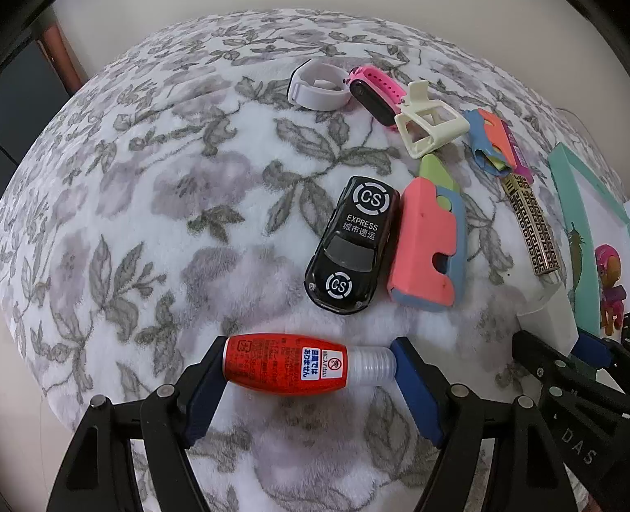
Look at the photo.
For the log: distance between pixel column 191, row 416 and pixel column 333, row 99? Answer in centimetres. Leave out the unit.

20.5

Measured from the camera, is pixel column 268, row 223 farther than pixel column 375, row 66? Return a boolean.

False

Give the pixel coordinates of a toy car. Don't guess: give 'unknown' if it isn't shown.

column 352, row 243

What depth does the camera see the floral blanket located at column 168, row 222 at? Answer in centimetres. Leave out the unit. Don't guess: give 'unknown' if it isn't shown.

13.9

